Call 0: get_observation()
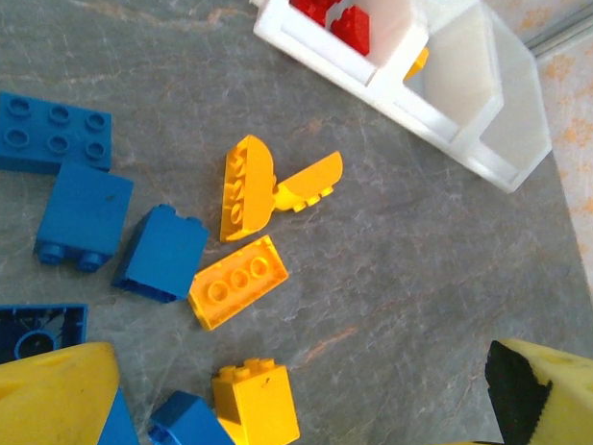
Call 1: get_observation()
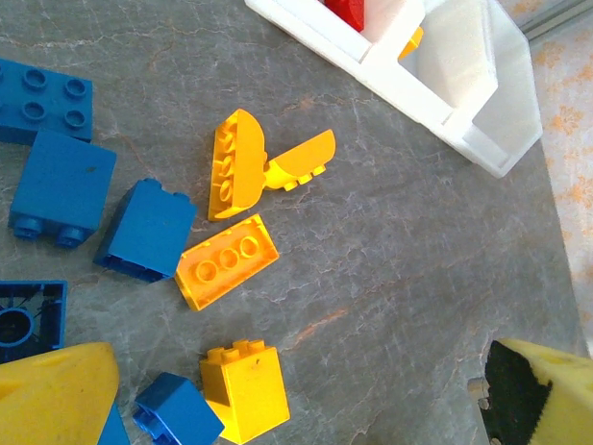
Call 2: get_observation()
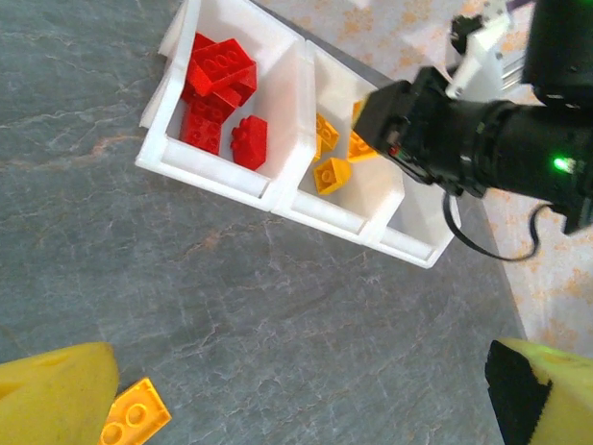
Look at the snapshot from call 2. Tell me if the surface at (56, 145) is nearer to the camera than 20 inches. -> Yes.
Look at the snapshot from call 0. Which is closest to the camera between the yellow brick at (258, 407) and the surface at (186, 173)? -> yellow brick at (258, 407)
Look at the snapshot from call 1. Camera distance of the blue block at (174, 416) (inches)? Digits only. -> 6.5
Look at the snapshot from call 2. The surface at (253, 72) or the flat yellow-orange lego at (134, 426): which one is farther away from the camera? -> surface at (253, 72)
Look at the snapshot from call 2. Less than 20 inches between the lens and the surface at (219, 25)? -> Yes.
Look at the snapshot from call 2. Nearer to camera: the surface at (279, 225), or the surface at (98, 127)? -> surface at (98, 127)
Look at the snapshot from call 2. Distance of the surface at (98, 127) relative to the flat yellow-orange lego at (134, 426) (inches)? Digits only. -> 8.6
